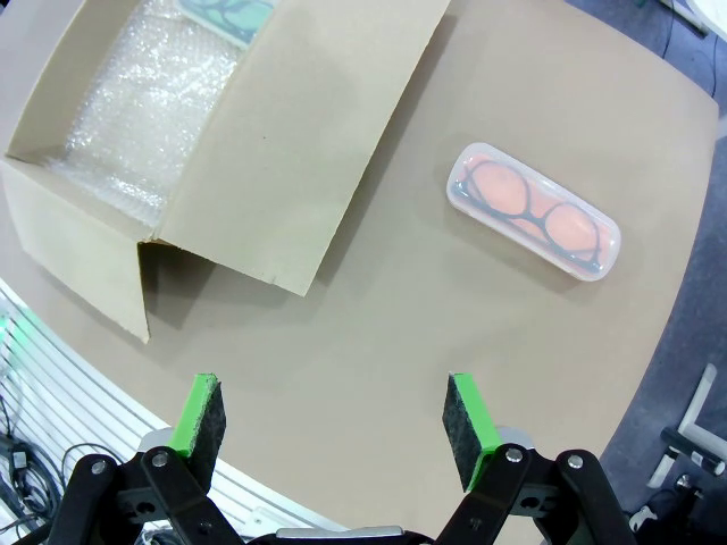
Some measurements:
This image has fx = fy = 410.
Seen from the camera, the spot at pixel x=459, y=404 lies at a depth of 0.126m.
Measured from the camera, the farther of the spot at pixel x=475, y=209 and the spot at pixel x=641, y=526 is the spot at pixel x=641, y=526.
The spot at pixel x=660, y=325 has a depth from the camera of 0.326m.
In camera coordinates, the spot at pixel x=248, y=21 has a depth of 0.340m.
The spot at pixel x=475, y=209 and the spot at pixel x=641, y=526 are 1.492m apart.
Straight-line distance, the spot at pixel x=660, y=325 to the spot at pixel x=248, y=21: 0.506m.
